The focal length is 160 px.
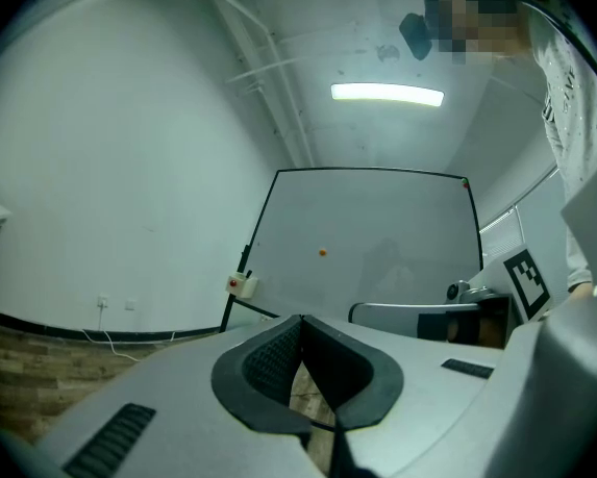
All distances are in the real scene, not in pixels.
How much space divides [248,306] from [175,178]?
4.938ft

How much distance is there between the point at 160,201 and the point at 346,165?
11.606 ft

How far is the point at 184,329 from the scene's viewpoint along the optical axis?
5.406ft

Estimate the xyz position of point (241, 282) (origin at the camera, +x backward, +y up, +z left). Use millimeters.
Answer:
(-773, -227, 297)

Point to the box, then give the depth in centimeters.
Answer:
(239,282), 77.6 centimeters

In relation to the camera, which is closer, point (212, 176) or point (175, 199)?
point (175, 199)

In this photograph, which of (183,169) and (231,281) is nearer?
(231,281)

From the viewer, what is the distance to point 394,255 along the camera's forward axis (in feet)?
2.257

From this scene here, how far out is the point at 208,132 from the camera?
1545mm

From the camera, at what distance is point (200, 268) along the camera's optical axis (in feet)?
6.083

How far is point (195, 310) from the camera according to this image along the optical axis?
71.31 inches

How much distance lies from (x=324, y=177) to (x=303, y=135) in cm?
237.3

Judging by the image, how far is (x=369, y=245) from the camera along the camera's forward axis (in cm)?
74.6

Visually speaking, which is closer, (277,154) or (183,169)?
(183,169)

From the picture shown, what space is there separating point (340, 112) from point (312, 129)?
0.662 meters

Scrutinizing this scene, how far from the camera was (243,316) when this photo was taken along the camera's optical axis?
2.294 m

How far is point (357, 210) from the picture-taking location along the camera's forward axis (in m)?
0.831

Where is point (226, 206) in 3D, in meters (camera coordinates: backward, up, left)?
(-2.131, 0.466, 1.034)
